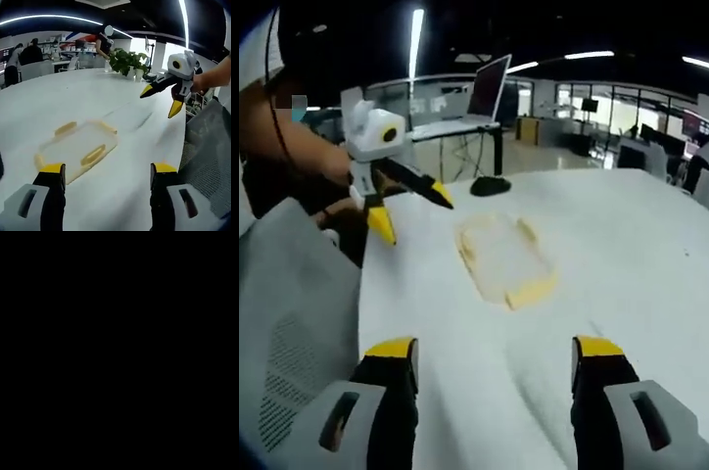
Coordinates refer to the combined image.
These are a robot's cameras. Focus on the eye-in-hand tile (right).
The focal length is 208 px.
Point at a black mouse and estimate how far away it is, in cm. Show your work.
Pixel: (491, 185)
Edges: (471, 186), (510, 186)
Apparent size = 510 - 471 = 39 px
Real size ≈ 9.6 cm
Depth = focal length · real size / apparent size = 208 · 9.6 / 39 = 51.2 cm
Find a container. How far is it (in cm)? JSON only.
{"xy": [504, 256], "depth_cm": 30.9}
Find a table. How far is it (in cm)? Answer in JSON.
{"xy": [647, 255], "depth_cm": 30.8}
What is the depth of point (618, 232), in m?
0.366
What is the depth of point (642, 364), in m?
0.155
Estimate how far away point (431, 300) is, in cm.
24.1
